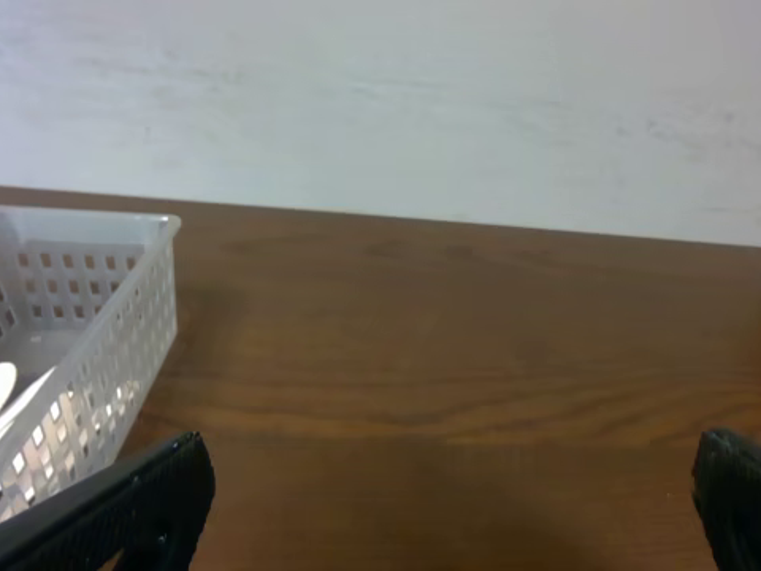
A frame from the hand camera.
can u tell if the white basket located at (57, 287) is left or right of gripper
left
Would the gripper still be short of the white basket after advancing 10 cm in the direction it points? Write 1 for yes and 0 for no.
1
